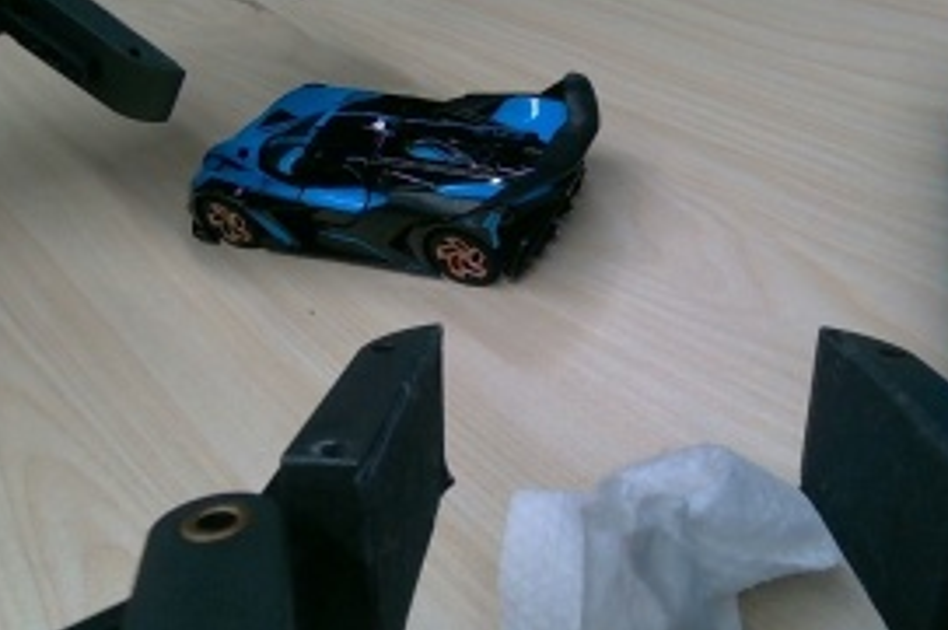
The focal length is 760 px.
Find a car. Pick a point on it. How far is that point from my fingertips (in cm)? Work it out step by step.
Where the fingertips would meet: pixel (611, 369), depth: about 11.2 cm
Car: pixel (411, 183), depth: about 22.9 cm
Ahead = object depth - fingertip depth = 22.9 - 11.2 = 11.7 cm
Right of the fingertips: about -5.1 cm
Down from the fingertips: about -4.9 cm
Distance = sqrt(ahead^2 + right^2 + down^2) = sqrt(11.7^2 + (-5.1)^2 + (-4.9)^2) = 13.7 cm
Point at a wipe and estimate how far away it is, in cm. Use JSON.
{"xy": [631, 561], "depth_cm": 15.3}
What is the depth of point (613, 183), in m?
0.255
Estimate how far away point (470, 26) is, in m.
0.351
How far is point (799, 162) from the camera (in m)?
0.249
